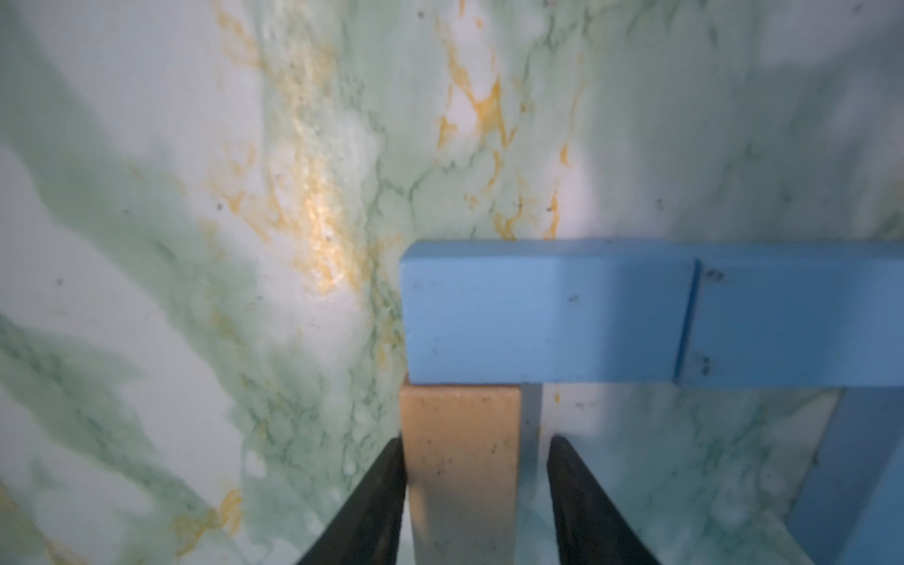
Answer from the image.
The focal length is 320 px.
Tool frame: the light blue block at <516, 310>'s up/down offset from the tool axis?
up 5.1 centimetres
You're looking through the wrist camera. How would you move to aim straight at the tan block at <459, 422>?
left 0.3 centimetres; up 2.5 centimetres
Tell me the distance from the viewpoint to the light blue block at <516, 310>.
about 6.8 centimetres
